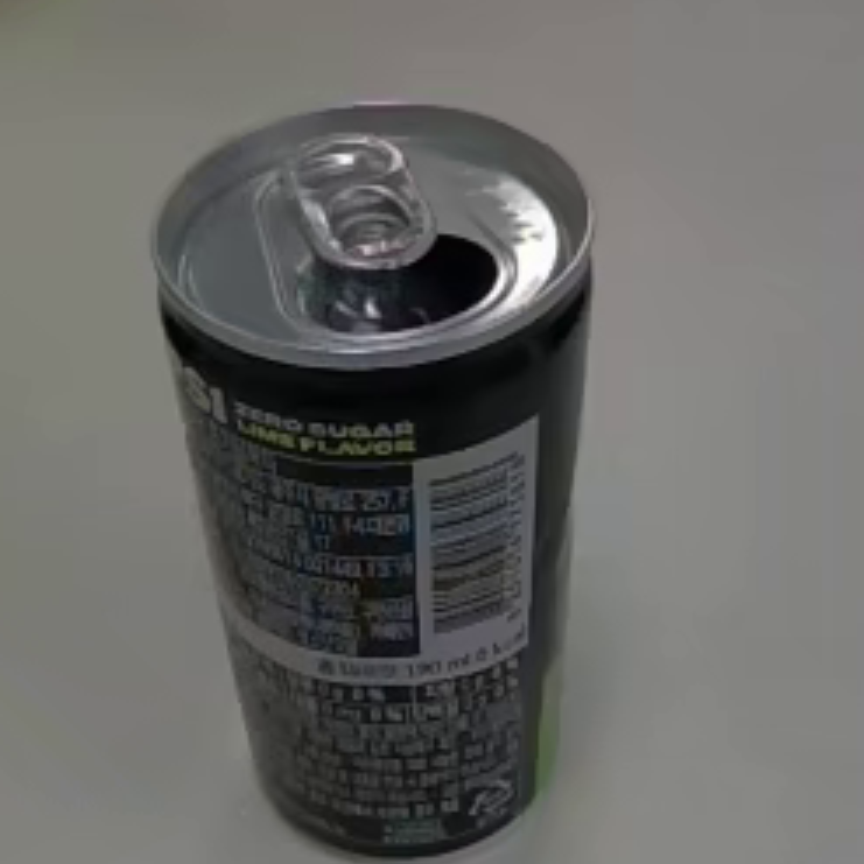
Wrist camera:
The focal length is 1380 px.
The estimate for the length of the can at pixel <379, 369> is 0.114 meters.
